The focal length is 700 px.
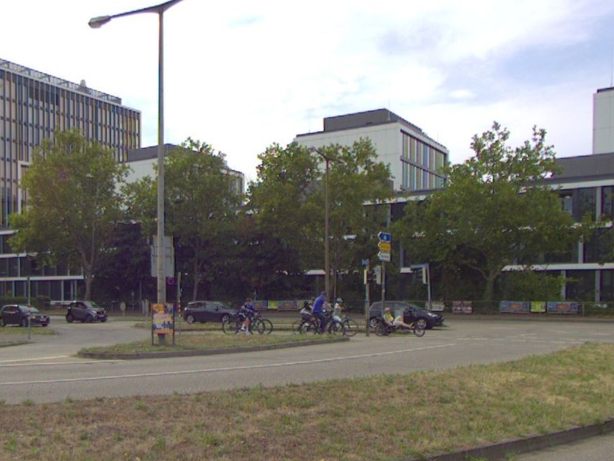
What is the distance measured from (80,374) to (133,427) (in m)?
5.93

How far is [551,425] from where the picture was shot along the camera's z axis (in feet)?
30.1

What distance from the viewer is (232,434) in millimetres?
6830

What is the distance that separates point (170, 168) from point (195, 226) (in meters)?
5.72

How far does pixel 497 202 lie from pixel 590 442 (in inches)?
1701

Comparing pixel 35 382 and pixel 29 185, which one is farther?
pixel 29 185

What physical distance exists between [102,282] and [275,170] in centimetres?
2014

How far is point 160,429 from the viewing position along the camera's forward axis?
22.4 feet

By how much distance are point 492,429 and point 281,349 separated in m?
12.6

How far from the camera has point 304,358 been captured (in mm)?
17370

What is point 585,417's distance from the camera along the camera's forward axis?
997 cm

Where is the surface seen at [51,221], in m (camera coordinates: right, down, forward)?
(-24.00, -1.04, 63.49)

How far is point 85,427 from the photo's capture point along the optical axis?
648 centimetres

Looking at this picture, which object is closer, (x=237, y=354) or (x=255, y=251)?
(x=237, y=354)

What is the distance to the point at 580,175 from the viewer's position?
6992cm

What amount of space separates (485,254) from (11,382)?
4487 centimetres

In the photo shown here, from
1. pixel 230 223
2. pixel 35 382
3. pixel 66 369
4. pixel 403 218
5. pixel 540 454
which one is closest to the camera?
pixel 540 454

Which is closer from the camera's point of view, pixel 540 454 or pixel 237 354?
pixel 540 454

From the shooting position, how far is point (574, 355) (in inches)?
673

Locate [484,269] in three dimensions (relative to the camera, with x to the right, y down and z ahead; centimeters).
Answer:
(1239, 279, 5394)

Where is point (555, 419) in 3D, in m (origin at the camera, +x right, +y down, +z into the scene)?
(3.12, 2.34, 9.57)

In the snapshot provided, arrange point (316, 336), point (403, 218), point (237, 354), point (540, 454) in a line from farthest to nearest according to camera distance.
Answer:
point (403, 218) → point (316, 336) → point (237, 354) → point (540, 454)

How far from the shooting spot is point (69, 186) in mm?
66963
